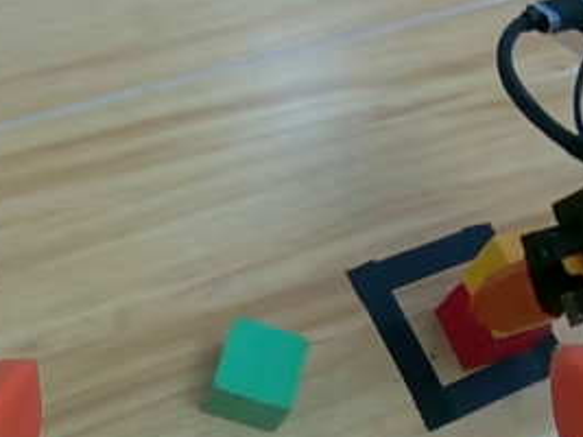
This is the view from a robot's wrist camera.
(1) What's the extra depth of point (398, 18) beyond point (199, 143)? [cm] Format: JSON
Solution: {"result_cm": 8.6}
(2) What's the extra depth of point (177, 84) beyond point (254, 387)? [cm] Format: JSON
Solution: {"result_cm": 13.1}
(3) What's the extra depth of point (411, 88) beyond point (308, 416)? [cm] Format: JSON
Solution: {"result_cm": 12.9}
